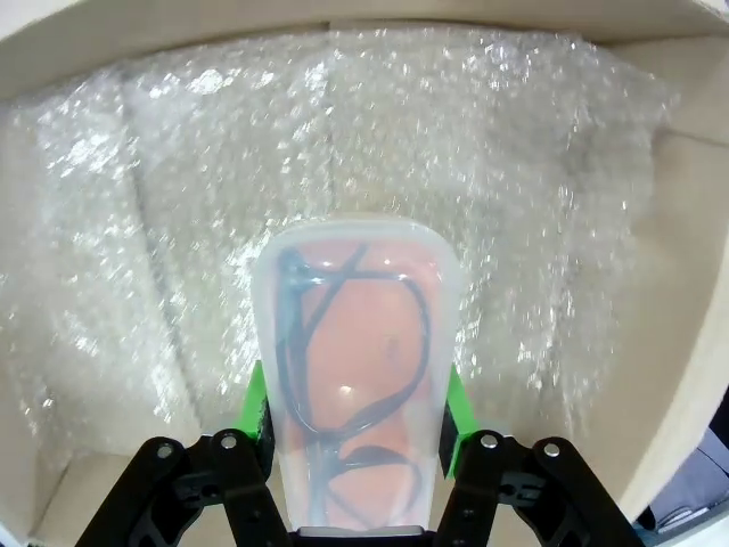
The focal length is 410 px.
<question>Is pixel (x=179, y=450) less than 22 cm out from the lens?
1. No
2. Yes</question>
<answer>2</answer>
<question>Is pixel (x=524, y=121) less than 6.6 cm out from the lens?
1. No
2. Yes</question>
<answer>1</answer>
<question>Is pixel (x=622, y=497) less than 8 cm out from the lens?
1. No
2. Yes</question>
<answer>1</answer>
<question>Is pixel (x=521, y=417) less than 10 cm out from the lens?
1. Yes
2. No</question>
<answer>2</answer>
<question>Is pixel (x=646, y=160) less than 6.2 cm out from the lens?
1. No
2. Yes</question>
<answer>1</answer>
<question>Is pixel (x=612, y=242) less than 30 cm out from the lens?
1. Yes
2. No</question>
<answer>1</answer>
